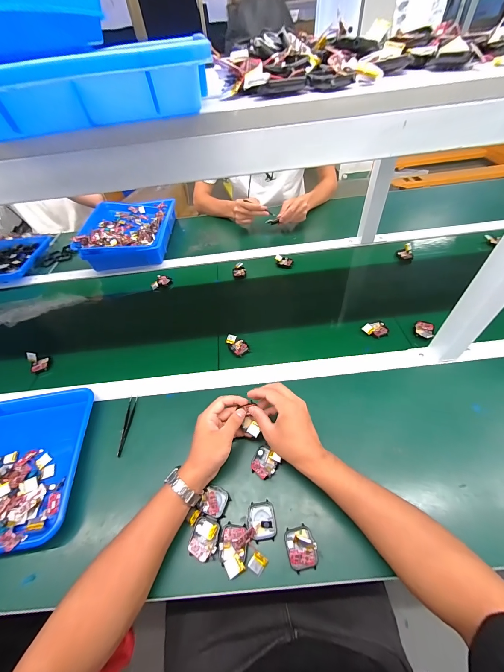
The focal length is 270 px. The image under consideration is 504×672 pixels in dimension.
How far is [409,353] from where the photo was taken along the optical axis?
1.764ft

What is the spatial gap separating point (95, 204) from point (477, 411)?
1.206 meters

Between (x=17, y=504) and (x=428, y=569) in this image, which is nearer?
(x=428, y=569)

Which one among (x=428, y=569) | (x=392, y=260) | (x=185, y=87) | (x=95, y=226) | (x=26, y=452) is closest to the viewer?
(x=185, y=87)

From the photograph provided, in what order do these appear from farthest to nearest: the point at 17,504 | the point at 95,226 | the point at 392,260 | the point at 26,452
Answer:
the point at 95,226, the point at 392,260, the point at 26,452, the point at 17,504

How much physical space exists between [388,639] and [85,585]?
0.485 metres

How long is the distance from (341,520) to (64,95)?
54.9cm

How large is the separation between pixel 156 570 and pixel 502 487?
492mm

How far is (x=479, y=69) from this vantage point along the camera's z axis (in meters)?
0.261

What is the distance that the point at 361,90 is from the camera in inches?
10.02

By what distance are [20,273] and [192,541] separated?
0.894m

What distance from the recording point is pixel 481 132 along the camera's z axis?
0.268 m

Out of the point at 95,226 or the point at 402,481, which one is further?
the point at 95,226

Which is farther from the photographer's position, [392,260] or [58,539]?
[392,260]

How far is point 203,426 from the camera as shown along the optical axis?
40.5 cm

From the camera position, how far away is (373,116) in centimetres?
25.4

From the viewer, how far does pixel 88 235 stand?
2.609 ft

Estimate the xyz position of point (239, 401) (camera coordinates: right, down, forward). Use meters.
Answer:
(-0.021, 0.108, 0.435)

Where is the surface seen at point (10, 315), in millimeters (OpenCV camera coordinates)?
(-965, -83, 1060)

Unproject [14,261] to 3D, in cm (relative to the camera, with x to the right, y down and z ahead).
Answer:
(-75.7, -23.6, 84.4)

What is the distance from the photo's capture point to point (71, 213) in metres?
1.059

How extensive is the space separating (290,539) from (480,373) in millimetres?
455

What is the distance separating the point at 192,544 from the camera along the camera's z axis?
0.365 m
